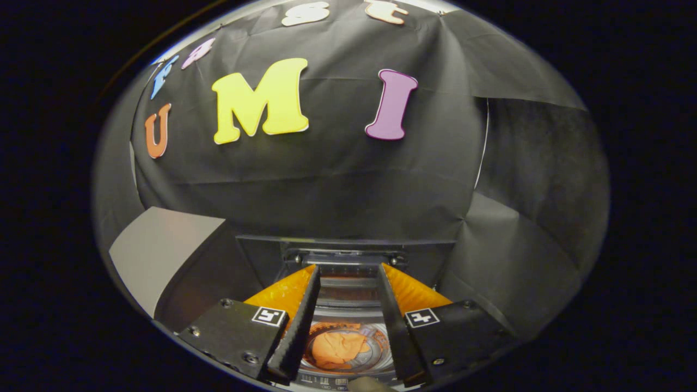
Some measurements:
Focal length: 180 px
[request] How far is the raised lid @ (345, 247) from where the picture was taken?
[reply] Seen from the camera, the raised lid @ (345, 247) lies at a depth of 0.238 meters.
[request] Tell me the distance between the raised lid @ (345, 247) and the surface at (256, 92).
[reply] As the crow flies, the raised lid @ (345, 247) to the surface at (256, 92) is 0.563 meters.
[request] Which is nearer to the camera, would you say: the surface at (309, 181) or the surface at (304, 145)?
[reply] Comparing the surface at (309, 181) and the surface at (304, 145), the smaller distance from the camera belongs to the surface at (304, 145).
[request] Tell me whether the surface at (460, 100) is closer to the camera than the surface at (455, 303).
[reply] no
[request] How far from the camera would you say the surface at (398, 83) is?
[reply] The depth of the surface at (398, 83) is 0.438 meters.
